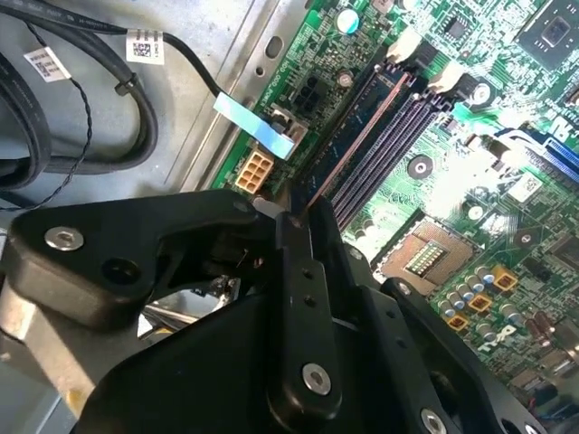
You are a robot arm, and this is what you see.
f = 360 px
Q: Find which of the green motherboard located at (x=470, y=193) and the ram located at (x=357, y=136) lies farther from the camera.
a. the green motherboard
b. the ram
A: a. the green motherboard
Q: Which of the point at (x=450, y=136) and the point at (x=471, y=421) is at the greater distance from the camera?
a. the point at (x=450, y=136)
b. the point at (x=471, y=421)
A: a. the point at (x=450, y=136)
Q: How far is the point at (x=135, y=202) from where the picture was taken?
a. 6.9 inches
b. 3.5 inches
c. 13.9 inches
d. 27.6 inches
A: b. 3.5 inches
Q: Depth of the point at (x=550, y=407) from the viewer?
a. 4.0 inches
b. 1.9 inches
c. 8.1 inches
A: c. 8.1 inches
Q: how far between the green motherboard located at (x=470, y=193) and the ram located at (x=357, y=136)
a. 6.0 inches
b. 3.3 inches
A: b. 3.3 inches
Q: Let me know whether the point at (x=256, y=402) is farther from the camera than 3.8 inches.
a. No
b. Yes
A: a. No
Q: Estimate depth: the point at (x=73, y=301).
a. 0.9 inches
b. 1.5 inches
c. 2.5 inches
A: c. 2.5 inches
